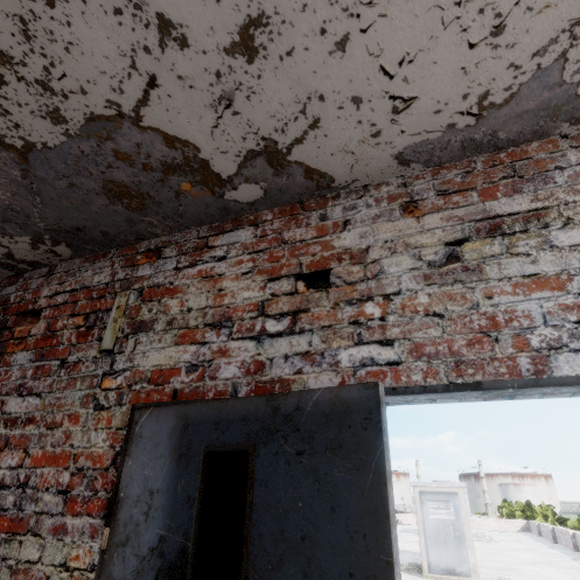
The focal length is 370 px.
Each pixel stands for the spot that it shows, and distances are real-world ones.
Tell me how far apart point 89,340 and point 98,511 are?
2.95 ft

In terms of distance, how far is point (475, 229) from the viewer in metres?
1.53

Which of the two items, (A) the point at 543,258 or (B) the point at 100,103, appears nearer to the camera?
(A) the point at 543,258

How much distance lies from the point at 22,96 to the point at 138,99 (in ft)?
1.50

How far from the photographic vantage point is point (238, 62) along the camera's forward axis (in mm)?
1351

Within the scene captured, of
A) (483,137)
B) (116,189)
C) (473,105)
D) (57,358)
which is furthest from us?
(57,358)

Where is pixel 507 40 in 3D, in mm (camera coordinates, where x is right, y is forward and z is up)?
(714, 1281, 822)

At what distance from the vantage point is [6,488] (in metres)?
1.79

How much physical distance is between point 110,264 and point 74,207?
41 cm

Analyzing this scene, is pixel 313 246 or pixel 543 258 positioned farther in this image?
pixel 313 246

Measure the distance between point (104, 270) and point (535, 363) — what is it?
226cm

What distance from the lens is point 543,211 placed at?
57.6 inches

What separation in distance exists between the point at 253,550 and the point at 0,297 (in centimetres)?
256

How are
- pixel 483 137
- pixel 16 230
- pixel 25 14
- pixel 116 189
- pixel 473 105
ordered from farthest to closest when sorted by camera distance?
pixel 16 230, pixel 116 189, pixel 483 137, pixel 473 105, pixel 25 14

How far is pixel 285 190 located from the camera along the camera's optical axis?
1.90 metres

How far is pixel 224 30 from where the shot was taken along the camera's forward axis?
1263 millimetres

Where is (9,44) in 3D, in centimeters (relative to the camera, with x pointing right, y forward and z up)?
(-98, 131, 85)

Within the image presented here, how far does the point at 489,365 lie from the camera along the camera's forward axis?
1.27 meters

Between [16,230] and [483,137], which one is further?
[16,230]

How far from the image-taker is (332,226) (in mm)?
1805

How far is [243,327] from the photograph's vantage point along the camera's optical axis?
172 cm

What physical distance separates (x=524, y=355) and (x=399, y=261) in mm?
568

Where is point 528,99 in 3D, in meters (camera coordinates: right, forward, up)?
(0.90, 1.46, 0.72)
